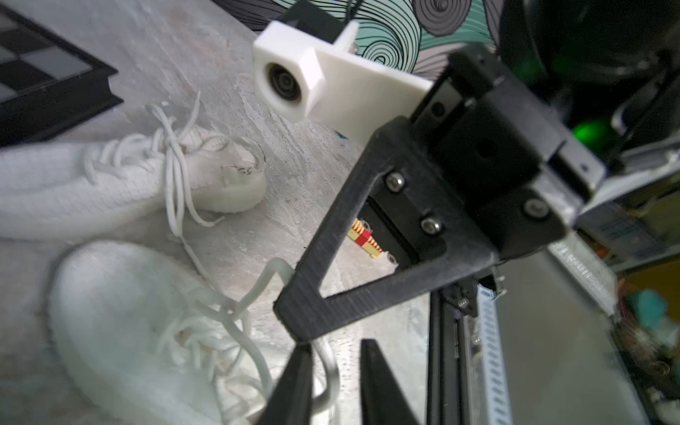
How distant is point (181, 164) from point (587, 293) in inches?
36.17

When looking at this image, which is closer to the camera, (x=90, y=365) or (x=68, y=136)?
(x=90, y=365)

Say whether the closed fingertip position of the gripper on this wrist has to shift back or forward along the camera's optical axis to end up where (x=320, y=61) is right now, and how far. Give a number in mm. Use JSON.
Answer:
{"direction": "forward", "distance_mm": 23}

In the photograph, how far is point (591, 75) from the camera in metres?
0.109

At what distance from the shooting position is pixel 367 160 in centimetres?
9.7

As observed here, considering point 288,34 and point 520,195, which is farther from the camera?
point 288,34

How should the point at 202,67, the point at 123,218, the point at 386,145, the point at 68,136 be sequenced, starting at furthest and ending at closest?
the point at 202,67 > the point at 68,136 > the point at 123,218 > the point at 386,145

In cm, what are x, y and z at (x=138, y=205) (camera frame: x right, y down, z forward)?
(-17.7, -0.9, 21.4)

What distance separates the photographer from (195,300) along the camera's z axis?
0.187 meters

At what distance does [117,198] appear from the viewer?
0.654 ft

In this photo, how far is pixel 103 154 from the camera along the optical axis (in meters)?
0.198

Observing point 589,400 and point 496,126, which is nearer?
point 496,126

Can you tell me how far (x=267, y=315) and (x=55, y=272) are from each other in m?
0.173

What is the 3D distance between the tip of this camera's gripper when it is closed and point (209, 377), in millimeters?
118

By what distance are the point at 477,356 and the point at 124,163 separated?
465 mm

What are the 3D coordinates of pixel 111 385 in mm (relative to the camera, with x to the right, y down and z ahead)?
(-148, 104, 156)

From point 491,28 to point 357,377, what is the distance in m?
0.630

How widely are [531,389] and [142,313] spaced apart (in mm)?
508

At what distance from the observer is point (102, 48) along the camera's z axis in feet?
1.060

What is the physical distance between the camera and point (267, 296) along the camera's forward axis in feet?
0.841

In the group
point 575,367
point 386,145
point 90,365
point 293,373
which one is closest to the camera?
point 293,373

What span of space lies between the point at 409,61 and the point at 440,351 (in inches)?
21.97

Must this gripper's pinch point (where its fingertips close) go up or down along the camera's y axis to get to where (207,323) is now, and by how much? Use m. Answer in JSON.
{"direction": "down", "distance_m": 0.023}

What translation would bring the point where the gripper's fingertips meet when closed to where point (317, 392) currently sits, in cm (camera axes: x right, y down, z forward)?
(-1.6, 9.3, 11.3)

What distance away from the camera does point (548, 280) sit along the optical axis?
1.855 ft

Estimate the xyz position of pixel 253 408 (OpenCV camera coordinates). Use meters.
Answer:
(-0.054, 0.118, 0.157)

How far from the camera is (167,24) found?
0.410 m
